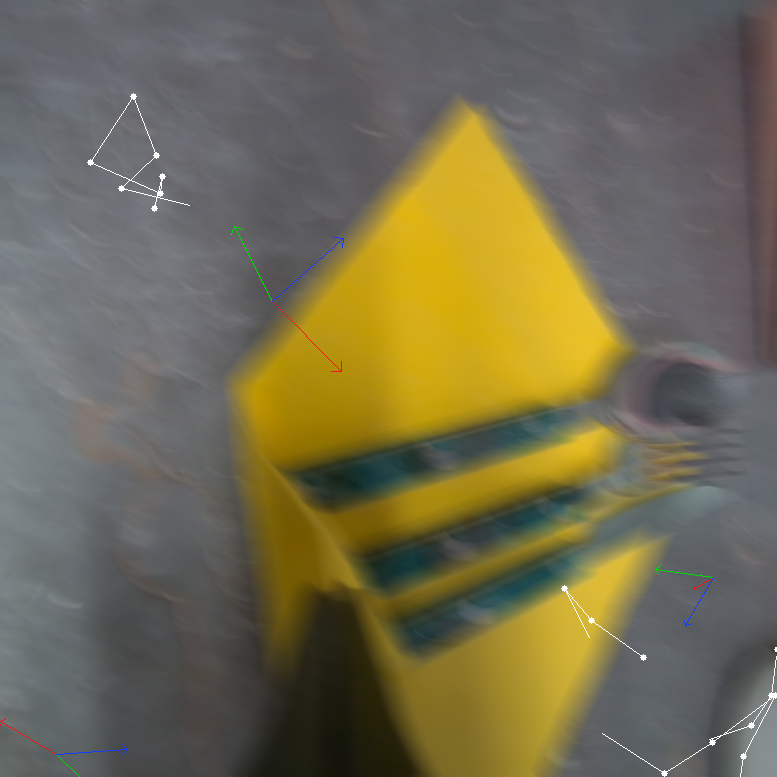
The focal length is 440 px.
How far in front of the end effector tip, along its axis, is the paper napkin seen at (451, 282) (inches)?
3.4 inches
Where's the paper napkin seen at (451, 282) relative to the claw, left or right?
Right
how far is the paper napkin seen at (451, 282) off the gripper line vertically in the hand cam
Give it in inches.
Up 1.8 inches
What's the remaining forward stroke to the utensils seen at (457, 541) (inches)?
1.7 inches
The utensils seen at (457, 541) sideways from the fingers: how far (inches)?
Right 1.7 inches
